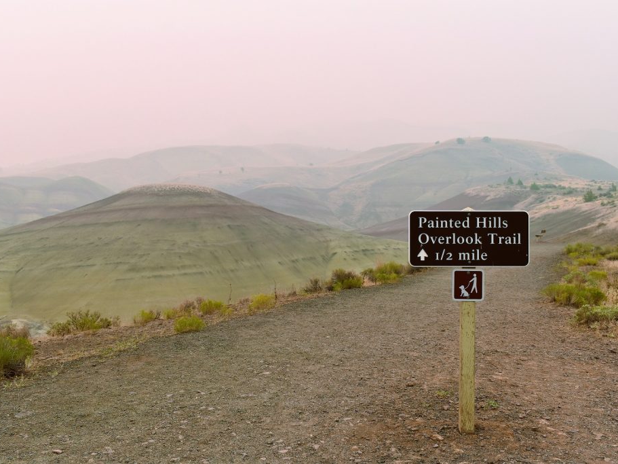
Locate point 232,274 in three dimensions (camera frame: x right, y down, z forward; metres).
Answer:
(-10.89, 5.98, 71.25)

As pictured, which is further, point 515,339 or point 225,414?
point 515,339

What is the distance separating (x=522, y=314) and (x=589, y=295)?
1837 mm

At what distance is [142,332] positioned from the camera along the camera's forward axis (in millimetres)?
12244

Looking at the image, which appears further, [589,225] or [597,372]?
[589,225]

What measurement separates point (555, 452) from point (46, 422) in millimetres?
6106

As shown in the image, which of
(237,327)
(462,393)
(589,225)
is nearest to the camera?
(462,393)

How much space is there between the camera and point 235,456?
5.34 m

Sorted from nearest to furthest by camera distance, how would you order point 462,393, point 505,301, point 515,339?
point 462,393 → point 515,339 → point 505,301

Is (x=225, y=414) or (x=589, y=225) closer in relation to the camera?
(x=225, y=414)

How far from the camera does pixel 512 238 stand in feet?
18.0

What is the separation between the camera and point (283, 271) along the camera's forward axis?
7549 cm

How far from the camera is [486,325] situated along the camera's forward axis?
11.4 meters

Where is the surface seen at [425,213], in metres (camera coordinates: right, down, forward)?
(1.26, -0.20, 5.49)

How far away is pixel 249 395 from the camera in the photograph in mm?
7261

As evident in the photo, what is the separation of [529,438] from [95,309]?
2223 inches

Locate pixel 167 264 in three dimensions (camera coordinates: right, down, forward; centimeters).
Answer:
(-1936, 448, 6866)

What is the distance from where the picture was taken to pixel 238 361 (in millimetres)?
9056

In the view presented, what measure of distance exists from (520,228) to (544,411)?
2.47 metres

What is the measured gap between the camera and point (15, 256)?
72630mm

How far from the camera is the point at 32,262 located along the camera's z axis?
7041 centimetres

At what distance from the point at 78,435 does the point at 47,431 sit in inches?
19.9

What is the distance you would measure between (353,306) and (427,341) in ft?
14.7
